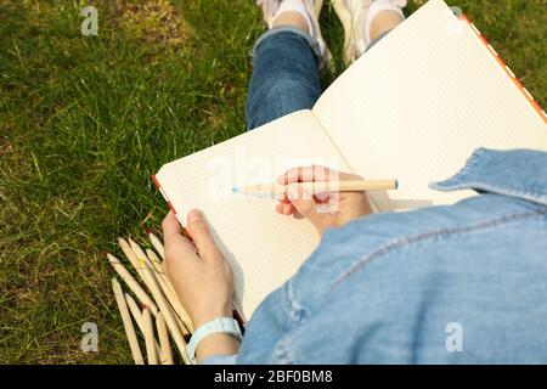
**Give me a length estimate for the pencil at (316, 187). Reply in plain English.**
Best guess, 0.183m.

